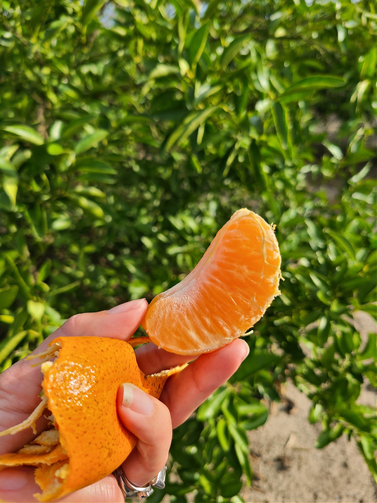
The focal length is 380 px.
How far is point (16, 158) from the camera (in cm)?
16.6
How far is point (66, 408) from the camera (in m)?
0.114
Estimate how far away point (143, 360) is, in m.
0.180
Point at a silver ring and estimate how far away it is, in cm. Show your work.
Position in the image: (134, 488)
Edge pixels: (118, 485), (164, 484)
Apparent size = √((164 - 118)² + (485 - 484)²) = 46 px
True size ≈ 1.9 cm
Distance = focal length · true size / apparent size = 380 · 1.9 / 46 = 15.7 cm
